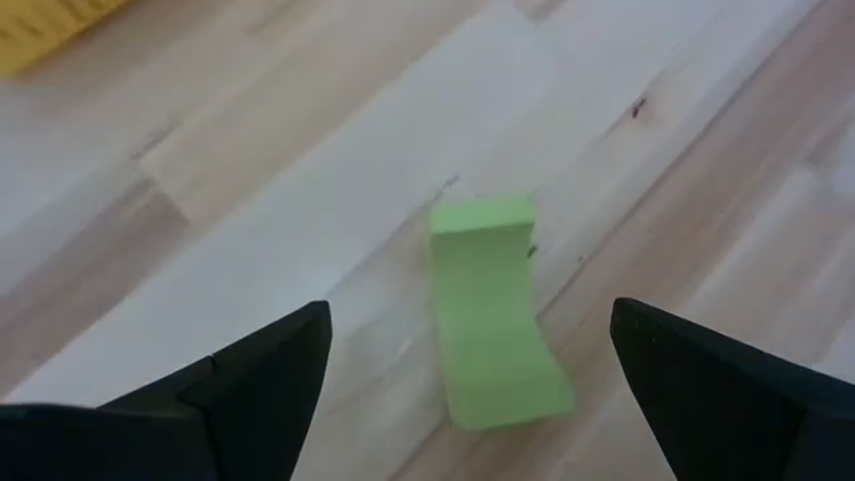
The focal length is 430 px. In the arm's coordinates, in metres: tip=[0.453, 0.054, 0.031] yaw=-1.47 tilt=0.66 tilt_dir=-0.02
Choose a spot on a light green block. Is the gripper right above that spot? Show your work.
Light green block: at (493, 314)
Spot straight below the gripper: (461, 328)
Gap right in the picture ≈ 0.009 m
Gap up in the picture ≈ 0.004 m
Picture right, in the arm's axes = (cos(yaw), sin(yaw)) = (cos(-1.47), sin(-1.47)) = (0.101, -0.995)
Picture up, in the arm's axes = (-sin(yaw), cos(yaw)) = (0.995, 0.101)
Move = gap right · picture right + gap up · picture up = 0.009 · (0.101, -0.995) + 0.004 · (0.995, 0.101) = (0.005, -0.009) m
Target = tip + move = (0.453, 0.054) + (0.005, -0.009) = (0.458, 0.045) m
Distance to move = √(0.005² + (-0.009)²) = 0.010 m
Lined up (within 0.02 m)? 0.010 < 0.02, so yes
